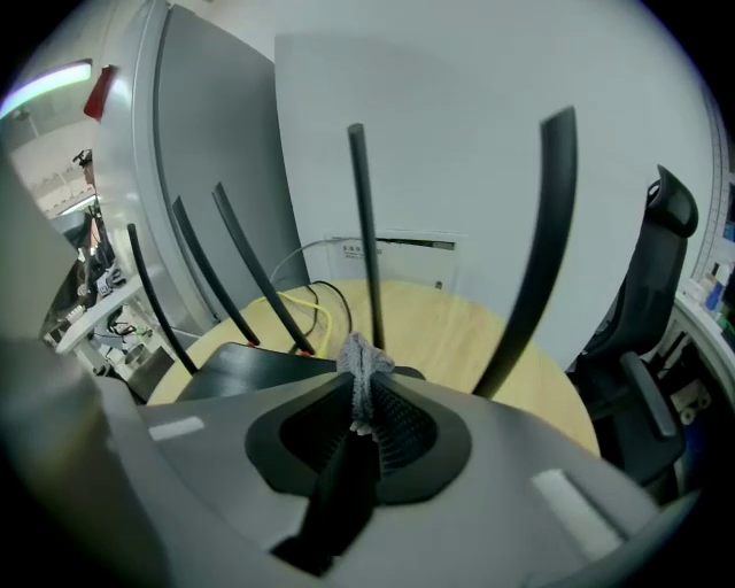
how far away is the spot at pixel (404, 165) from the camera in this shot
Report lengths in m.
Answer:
0.280 m
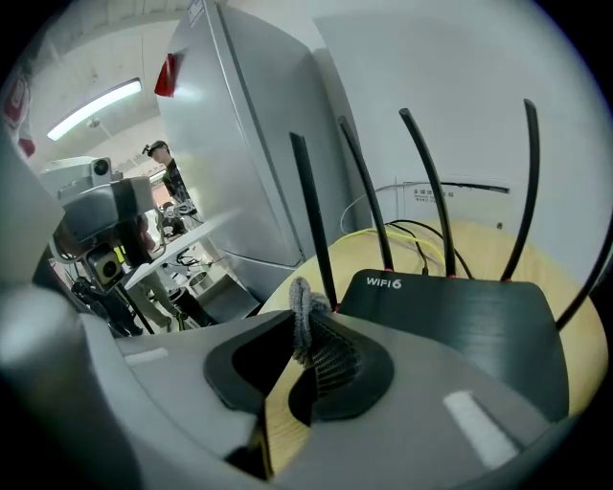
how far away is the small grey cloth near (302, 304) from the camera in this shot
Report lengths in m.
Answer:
0.105 m
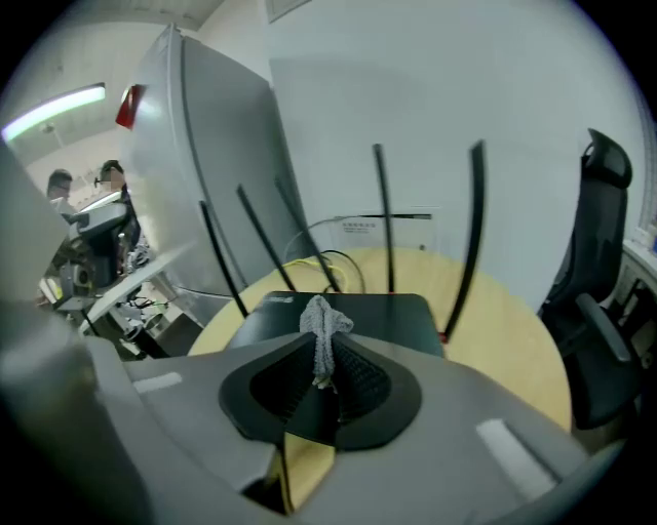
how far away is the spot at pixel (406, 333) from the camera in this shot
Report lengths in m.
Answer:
0.140 m
